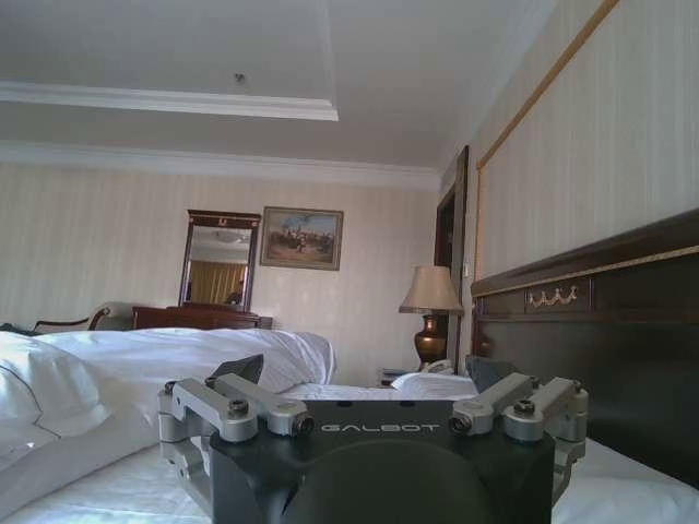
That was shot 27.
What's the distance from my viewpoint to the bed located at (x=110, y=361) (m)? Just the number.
1.18
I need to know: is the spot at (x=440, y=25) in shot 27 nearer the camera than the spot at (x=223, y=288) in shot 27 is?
Yes
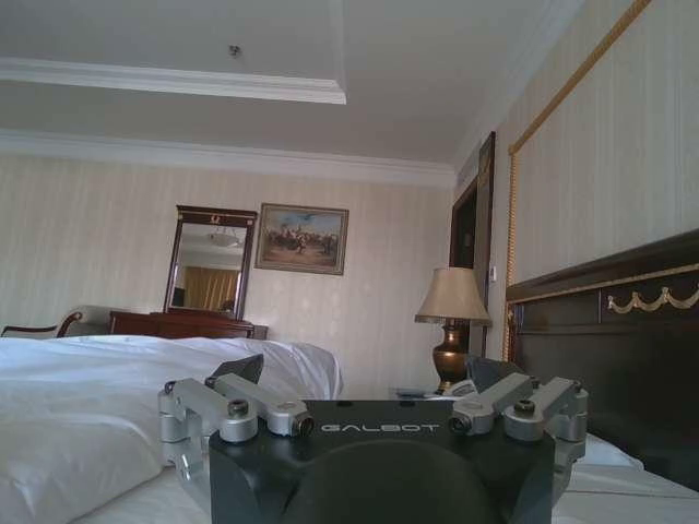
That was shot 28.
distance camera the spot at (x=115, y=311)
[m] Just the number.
3.34
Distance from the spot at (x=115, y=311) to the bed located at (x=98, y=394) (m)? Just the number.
2.83
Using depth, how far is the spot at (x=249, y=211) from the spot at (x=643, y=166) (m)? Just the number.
3.14
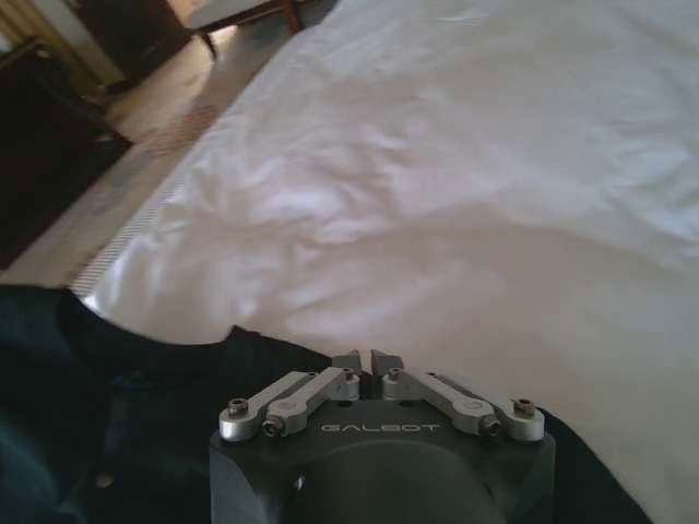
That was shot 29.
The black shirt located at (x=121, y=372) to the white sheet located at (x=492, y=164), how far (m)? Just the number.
0.38
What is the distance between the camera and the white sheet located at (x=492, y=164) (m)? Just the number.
0.41
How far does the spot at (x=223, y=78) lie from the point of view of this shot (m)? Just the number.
3.15
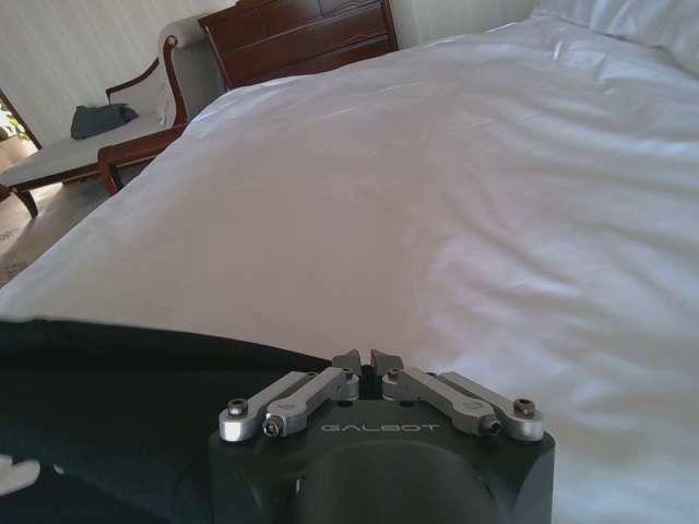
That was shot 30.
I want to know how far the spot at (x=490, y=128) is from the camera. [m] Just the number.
0.59
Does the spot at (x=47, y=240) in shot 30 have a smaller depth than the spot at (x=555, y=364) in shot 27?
No
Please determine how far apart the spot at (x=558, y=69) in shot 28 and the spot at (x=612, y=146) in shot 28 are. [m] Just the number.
0.67
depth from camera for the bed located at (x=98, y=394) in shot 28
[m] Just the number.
0.83
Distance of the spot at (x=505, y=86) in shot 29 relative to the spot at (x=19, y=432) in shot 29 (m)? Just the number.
0.56
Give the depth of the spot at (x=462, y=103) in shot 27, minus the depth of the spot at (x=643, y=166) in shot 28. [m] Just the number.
1.84
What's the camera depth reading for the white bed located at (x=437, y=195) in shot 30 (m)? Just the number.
0.49
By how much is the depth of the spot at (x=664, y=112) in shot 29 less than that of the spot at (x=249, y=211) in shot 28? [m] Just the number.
3.47
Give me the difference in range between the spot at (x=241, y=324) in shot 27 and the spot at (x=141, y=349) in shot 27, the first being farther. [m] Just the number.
2.41
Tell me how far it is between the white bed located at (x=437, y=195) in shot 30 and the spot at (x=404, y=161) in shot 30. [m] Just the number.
0.12
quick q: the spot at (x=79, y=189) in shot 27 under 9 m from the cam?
Yes
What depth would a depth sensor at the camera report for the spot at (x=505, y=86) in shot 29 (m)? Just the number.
0.47
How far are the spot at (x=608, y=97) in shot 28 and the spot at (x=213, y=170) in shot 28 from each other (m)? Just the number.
3.33
